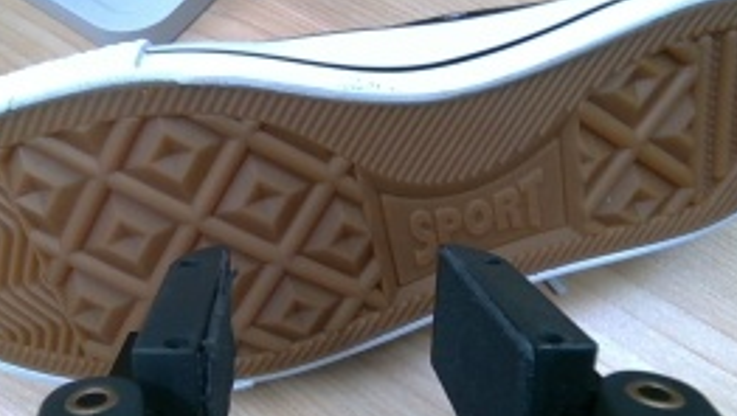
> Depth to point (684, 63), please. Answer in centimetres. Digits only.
16
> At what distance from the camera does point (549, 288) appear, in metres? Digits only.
0.20
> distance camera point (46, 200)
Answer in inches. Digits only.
5
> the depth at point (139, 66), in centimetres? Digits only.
13
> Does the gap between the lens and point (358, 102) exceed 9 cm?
yep
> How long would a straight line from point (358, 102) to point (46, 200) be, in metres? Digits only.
0.08
